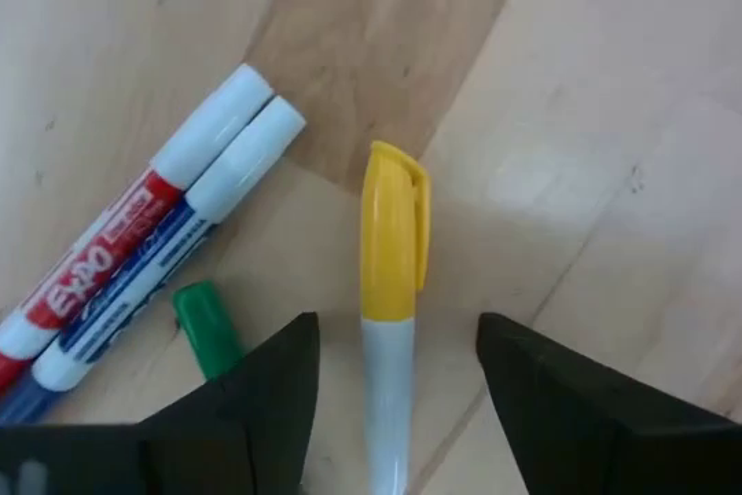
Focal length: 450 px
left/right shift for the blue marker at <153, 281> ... left 5.6cm
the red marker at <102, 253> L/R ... left
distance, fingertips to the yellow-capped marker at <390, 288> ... 2.1cm
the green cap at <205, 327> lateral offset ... left 4.5cm
